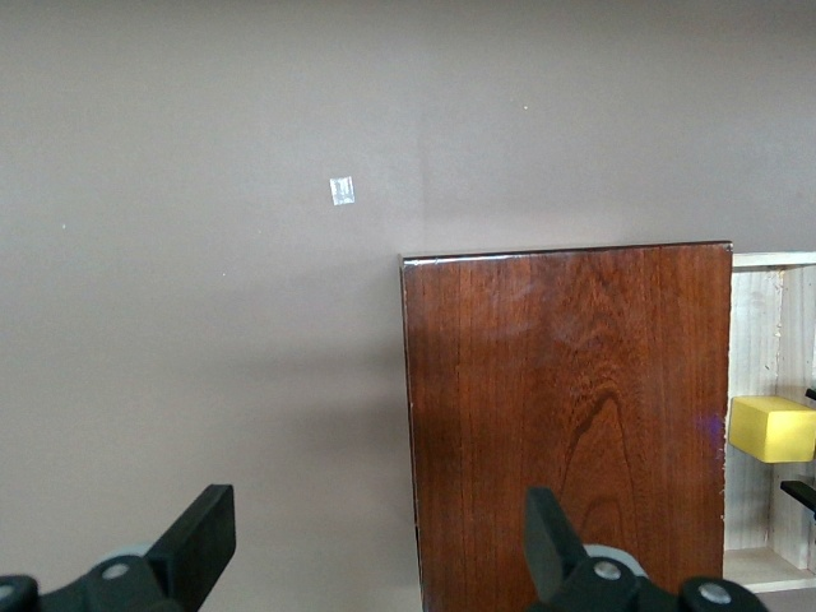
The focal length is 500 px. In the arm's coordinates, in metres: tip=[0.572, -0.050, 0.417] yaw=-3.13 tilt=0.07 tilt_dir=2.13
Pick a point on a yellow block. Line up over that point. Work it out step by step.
Yellow block: at (772, 427)
Spot straight below the gripper: (389, 310)
Gap right in the image ≈ 0.347 m
Gap up in the image ≈ -0.091 m
Image right, in the arm's axes = (cos(yaw), sin(yaw)) = (cos(-3.13), sin(-3.13)) = (-1.000, -0.012)
Image up, in the arm's axes = (-sin(yaw), cos(yaw)) = (0.012, -1.000)
Move = gap right × image right + gap up × image up = 0.347 × (-1.000, -0.012) + (-0.091) × (0.012, -1.000) = (-0.348, 0.087) m
Target = tip + move = (0.572, -0.050) + (-0.348, 0.087) = (0.224, 0.037) m
Length of the move = √((-0.348)² + 0.087²) = 0.359 m
Already lined up (within 0.02 m)? 0.359 ≥ 0.02, so no
